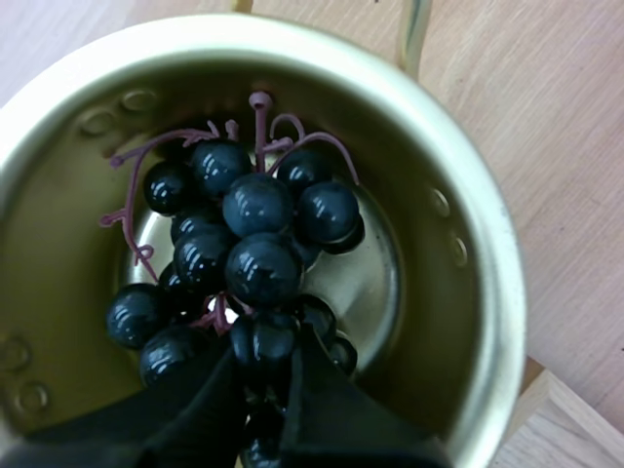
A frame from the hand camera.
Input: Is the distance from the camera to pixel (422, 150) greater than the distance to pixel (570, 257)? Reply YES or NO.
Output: NO.
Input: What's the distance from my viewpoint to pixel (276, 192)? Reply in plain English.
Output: The camera is 110 mm from pixel (276, 192).
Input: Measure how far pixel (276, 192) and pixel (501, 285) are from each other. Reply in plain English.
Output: 65 mm
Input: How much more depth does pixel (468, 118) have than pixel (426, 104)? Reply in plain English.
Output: Looks like 71 mm.
